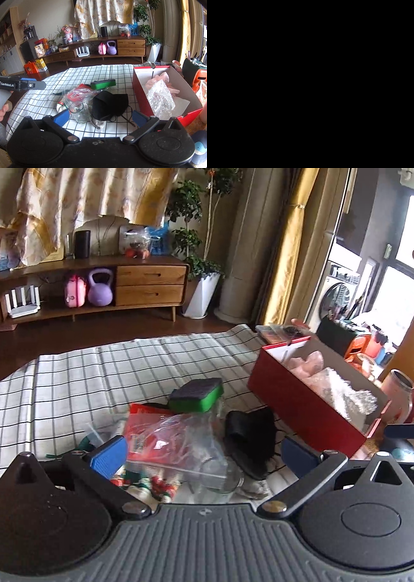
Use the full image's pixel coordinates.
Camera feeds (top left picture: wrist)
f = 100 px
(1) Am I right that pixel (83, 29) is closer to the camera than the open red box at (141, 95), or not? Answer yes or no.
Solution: no
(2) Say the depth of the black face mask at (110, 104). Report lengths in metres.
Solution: 0.360 metres
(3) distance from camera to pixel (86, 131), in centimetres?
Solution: 32.6 centimetres
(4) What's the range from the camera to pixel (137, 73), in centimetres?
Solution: 42.4 centimetres
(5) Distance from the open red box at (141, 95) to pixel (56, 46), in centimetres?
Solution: 230.9 centimetres
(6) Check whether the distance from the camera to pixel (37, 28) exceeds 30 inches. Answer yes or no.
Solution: yes
